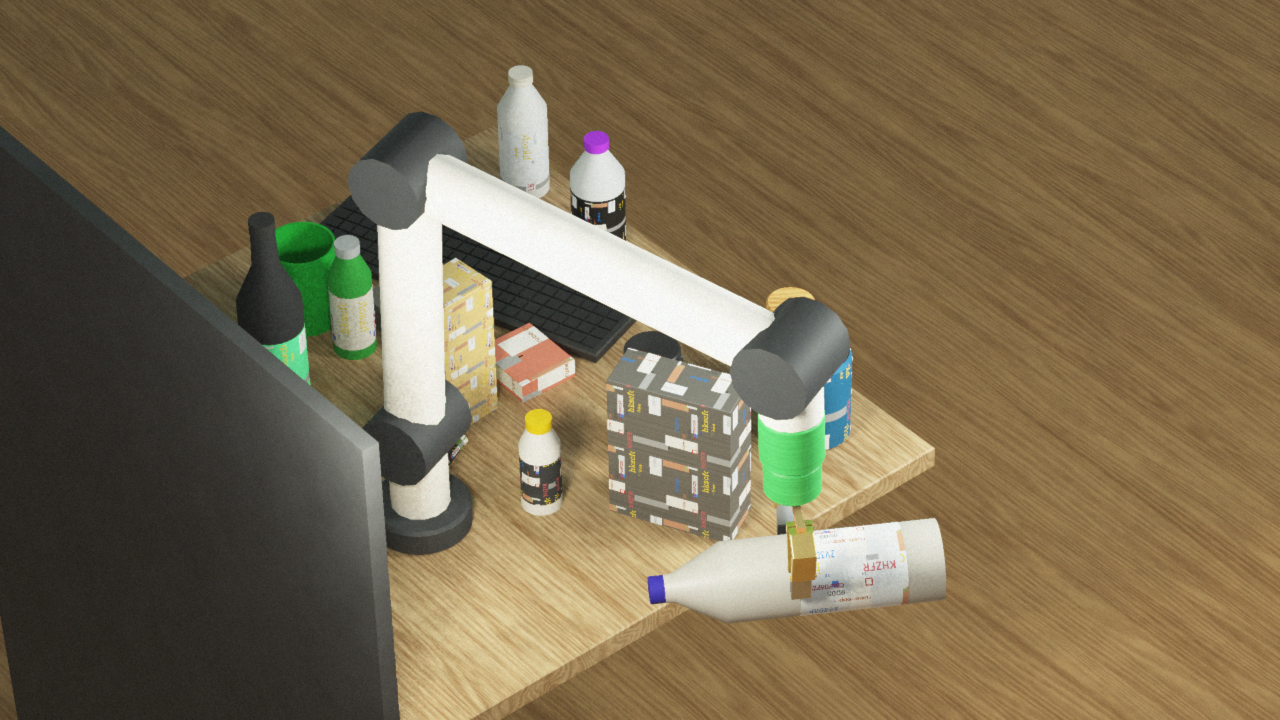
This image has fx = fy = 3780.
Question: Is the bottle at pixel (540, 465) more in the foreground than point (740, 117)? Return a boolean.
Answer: True

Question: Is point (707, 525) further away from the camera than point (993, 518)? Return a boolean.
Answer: False

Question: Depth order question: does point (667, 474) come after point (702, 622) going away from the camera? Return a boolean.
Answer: False

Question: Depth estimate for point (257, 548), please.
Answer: Point (257, 548) sits 4.00 m from the camera.

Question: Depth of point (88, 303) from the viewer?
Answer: Relative to the camera, point (88, 303) sits at a depth of 4.08 m.

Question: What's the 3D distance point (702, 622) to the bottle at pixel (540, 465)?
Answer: A string stretched from point (702, 622) to the bottle at pixel (540, 465) would measure 0.99 m.

